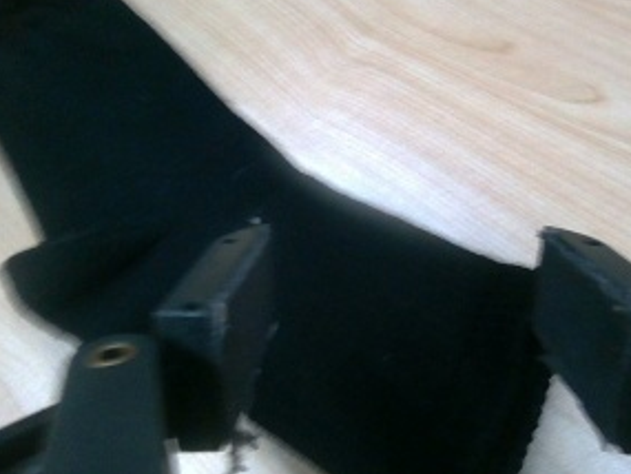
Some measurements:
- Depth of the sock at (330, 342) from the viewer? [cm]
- 12.0 cm
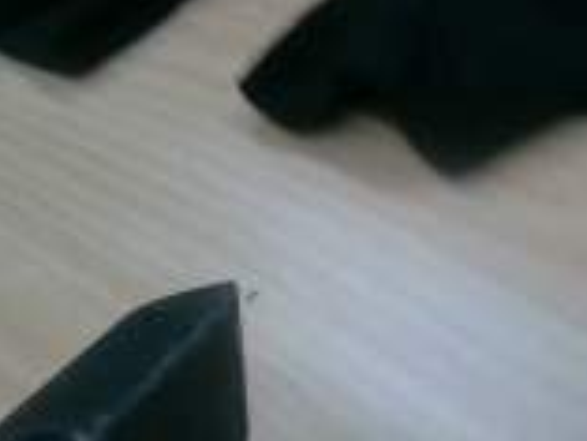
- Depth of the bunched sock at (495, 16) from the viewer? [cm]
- 19.9 cm
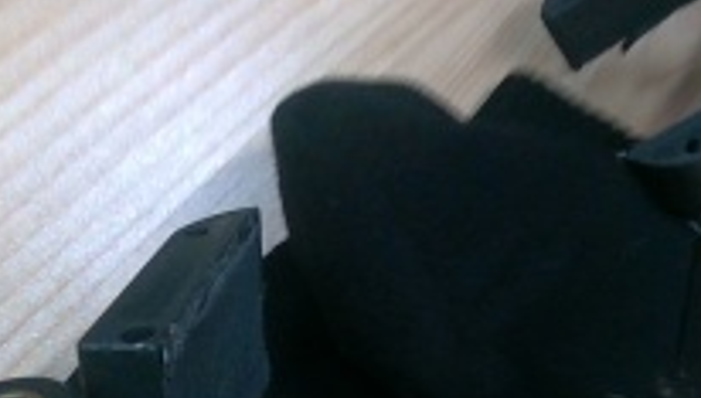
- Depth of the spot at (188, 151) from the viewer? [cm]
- 15.0 cm
